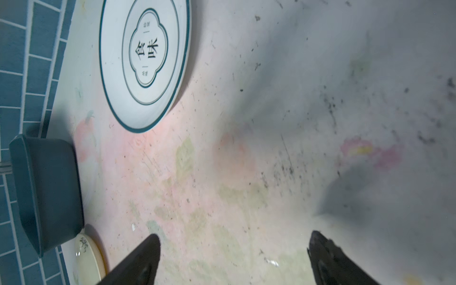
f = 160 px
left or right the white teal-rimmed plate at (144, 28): Left.
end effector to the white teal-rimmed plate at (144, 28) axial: 6.9 in.
